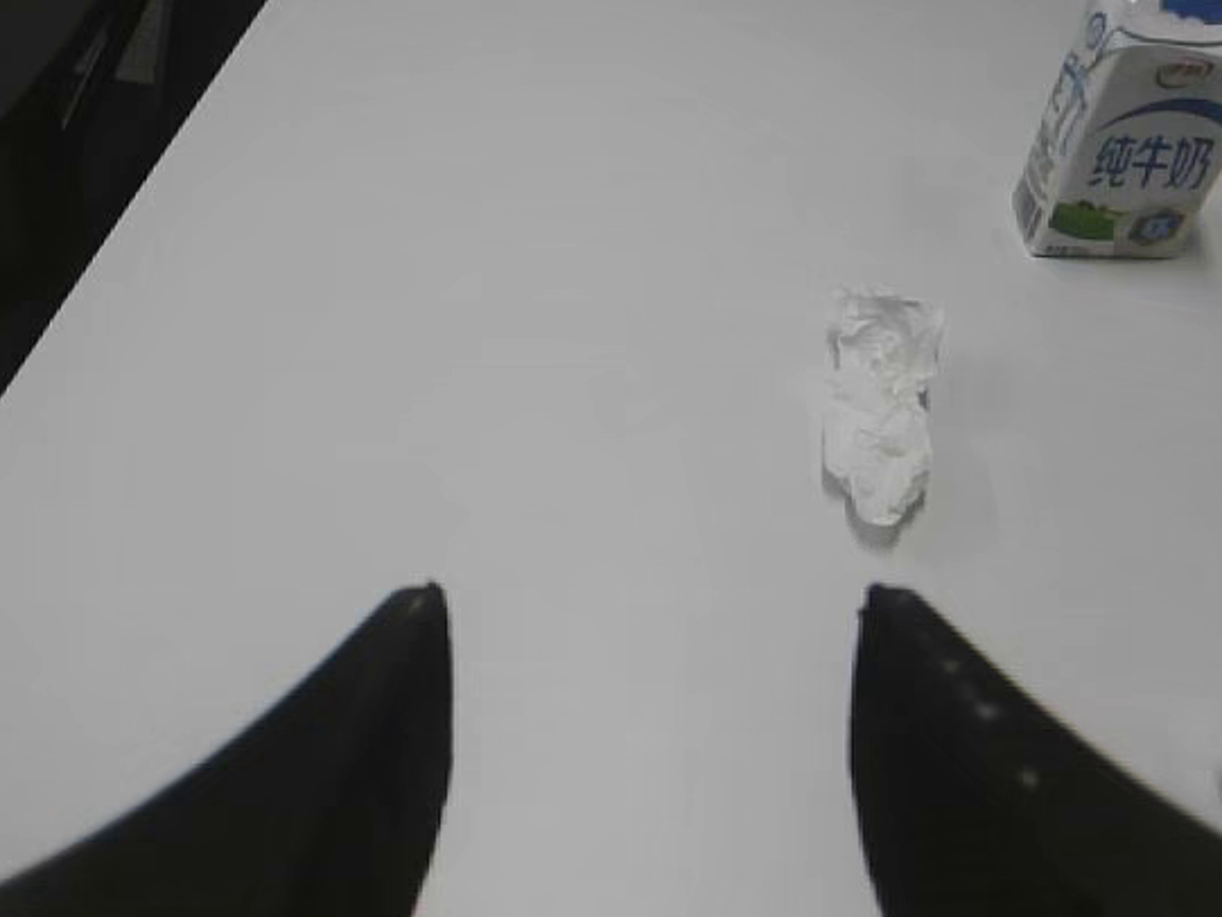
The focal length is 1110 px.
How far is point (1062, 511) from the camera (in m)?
0.387
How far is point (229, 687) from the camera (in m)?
0.341
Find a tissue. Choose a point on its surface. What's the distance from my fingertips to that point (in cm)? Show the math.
Where the fingertips would meet: at (646, 664), depth ≈ 12.0 cm
Tissue: at (884, 330), depth ≈ 40.9 cm
Ahead = object depth - fingertip depth = 40.9 - 12.0 = 28.9 cm
Right of the fingertips ≈ 9.3 cm
Down from the fingertips ≈ -4.7 cm
Distance = √(ahead² + right² + down²) = √(28.9² + 9.3² + (-4.7)²) = 30.7 cm
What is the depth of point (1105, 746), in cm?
33.5
